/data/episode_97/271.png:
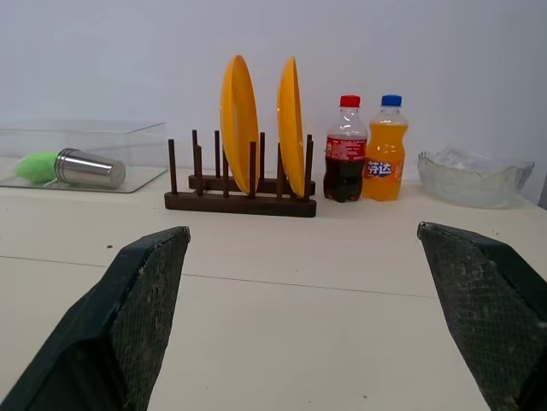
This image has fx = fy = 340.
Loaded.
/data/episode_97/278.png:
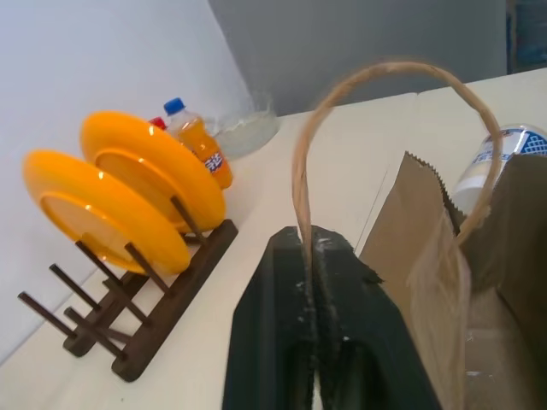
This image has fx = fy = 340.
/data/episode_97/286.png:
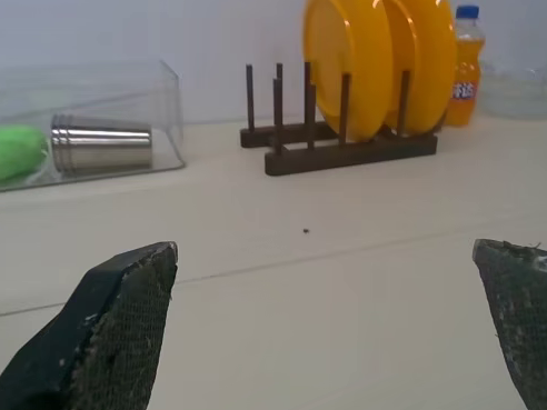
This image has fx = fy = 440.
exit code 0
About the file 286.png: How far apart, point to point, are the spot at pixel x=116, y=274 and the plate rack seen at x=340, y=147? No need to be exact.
around 408 millimetres
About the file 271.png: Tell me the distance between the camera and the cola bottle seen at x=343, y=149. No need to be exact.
around 477 millimetres
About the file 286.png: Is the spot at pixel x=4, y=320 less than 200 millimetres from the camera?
no
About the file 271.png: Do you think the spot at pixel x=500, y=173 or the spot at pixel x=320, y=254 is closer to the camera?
the spot at pixel x=320, y=254
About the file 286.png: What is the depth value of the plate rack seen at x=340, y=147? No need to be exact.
around 467 millimetres
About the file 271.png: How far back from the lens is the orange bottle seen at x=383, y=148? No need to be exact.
around 489 millimetres
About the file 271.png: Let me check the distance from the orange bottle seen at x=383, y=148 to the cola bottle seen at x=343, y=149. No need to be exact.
around 63 millimetres
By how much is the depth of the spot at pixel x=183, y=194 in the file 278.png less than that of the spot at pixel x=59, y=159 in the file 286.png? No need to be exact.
73 millimetres
